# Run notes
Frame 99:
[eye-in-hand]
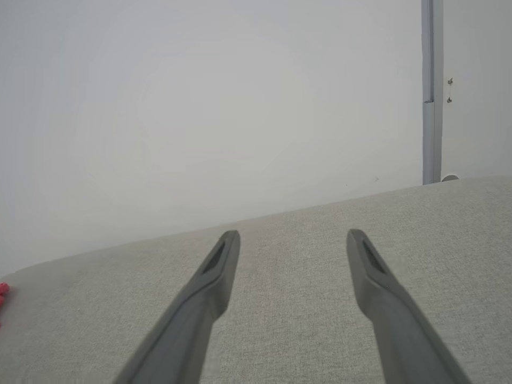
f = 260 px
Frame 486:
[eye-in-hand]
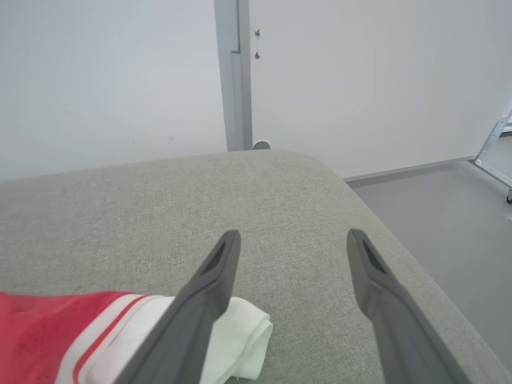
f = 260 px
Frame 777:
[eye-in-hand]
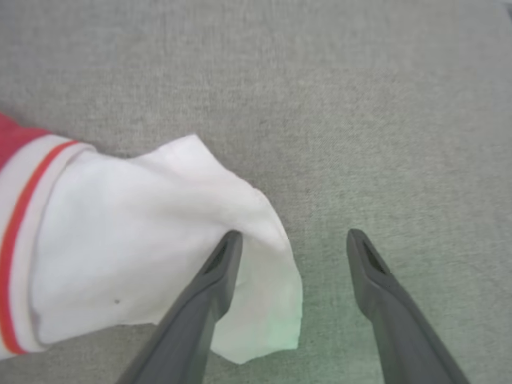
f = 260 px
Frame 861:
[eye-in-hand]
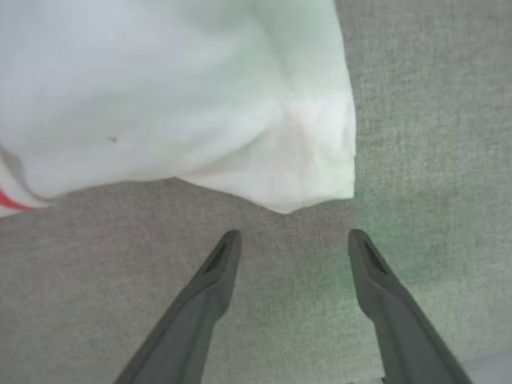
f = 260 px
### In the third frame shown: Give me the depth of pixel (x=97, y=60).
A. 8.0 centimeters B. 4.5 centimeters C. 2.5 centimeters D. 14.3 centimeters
D

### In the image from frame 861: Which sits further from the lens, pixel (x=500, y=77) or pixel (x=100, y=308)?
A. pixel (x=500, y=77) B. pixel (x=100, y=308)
B

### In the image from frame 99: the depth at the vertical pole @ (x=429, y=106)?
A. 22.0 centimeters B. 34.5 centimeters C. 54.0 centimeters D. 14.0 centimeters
C

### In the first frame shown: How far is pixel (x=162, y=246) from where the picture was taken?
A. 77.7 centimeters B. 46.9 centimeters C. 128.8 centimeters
B

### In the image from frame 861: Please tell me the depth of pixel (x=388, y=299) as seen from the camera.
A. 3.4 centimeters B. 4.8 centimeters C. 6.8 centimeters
C

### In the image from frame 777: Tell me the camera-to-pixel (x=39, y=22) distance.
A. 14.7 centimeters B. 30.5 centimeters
A

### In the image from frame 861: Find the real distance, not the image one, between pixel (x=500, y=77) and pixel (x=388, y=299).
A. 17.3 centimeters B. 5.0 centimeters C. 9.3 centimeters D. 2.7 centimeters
C

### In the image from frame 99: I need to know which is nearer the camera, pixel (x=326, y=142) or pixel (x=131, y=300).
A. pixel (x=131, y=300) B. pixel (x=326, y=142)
A

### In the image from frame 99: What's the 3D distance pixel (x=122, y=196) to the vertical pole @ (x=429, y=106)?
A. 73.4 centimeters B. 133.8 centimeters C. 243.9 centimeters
A

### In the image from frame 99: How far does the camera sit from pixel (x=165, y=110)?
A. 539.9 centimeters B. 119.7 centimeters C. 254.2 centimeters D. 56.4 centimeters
D

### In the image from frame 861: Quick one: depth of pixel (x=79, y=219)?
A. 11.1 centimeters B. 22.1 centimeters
A

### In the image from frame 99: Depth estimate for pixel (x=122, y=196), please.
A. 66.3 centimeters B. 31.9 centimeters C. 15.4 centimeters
A

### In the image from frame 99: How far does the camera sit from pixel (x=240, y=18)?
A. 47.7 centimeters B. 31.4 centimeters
A

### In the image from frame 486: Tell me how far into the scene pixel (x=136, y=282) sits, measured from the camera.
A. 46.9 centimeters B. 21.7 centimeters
B

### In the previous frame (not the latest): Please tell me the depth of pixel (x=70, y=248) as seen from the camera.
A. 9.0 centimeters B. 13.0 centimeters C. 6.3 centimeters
A

